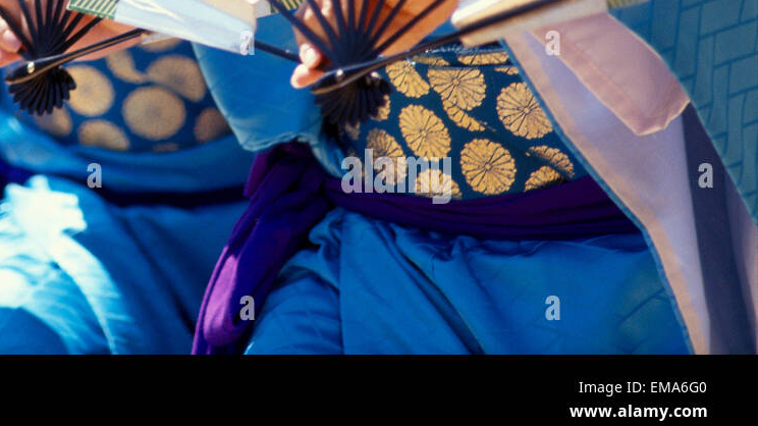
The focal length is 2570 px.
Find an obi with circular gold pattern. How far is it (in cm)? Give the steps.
Location: (467, 124)
Edges: (342, 127), (581, 167)
Apparent span = sqrt((581 - 342)^2 + (167 - 127)^2) = 242 px
Real span: about 21.5 cm
Depth = focal length * real span / apparent span = 2570 * 21.5 / 242 = 228.3 cm
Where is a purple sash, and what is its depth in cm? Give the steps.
Location: (316, 194)
Edges: (216, 261), (602, 194)
Apparent span = sqrt((602 - 216)^2 + (261 - 194)^2) = 392 px
Real span: about 35.6 cm
Depth = focal length * real span / apparent span = 2570 * 35.6 / 392 = 233.4 cm
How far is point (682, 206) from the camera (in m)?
2.238
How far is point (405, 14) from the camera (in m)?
2.132
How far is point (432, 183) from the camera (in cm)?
231.3
